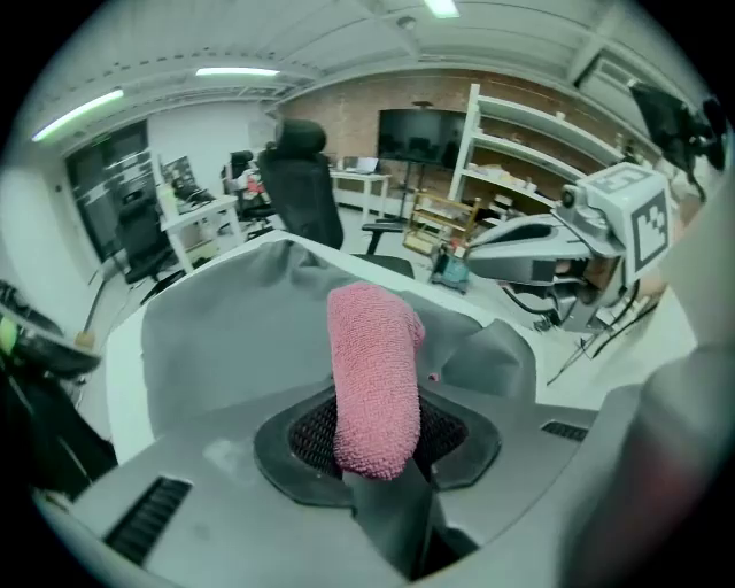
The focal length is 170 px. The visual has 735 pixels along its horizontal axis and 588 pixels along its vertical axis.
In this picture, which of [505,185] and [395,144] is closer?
[505,185]

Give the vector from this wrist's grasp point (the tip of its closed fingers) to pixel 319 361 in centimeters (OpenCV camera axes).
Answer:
(-5.9, 1.4, 5.2)

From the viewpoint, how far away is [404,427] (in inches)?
2.29

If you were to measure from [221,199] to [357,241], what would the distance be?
5.096 ft

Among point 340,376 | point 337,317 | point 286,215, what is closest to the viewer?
point 340,376

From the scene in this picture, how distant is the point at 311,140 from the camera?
53.1 cm

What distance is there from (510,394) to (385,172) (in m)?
3.206

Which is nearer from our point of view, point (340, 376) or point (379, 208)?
point (340, 376)

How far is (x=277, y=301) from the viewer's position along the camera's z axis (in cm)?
22.4

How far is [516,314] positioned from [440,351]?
174.1cm

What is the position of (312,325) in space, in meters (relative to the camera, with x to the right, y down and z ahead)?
(-0.070, 0.039, 0.200)

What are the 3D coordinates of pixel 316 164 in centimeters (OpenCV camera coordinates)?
(-24.1, -55.9, 63.8)

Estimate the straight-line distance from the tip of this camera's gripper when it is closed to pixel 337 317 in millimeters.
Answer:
51

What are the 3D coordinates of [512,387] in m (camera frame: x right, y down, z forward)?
(0.093, 0.062, 0.088)

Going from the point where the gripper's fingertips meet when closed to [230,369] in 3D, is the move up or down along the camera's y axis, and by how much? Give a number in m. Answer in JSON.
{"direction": "down", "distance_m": 0.022}

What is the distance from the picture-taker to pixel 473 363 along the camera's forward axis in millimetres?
120

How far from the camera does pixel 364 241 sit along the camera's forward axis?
219.8 centimetres

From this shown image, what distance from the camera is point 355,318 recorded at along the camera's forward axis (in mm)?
91

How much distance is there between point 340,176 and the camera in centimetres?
235.1

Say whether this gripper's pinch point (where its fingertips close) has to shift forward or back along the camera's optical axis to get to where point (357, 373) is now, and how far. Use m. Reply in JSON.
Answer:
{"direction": "back", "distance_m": 0.039}

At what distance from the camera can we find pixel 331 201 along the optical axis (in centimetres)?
78.5

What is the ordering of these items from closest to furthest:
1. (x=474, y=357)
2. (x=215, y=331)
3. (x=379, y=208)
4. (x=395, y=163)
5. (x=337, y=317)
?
(x=337, y=317) → (x=474, y=357) → (x=215, y=331) → (x=395, y=163) → (x=379, y=208)

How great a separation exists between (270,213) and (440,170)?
2.356m

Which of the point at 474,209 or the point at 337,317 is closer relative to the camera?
the point at 337,317

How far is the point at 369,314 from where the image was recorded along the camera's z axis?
0.093m

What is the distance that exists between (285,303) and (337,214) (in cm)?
76.6

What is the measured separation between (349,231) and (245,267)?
2.359 m
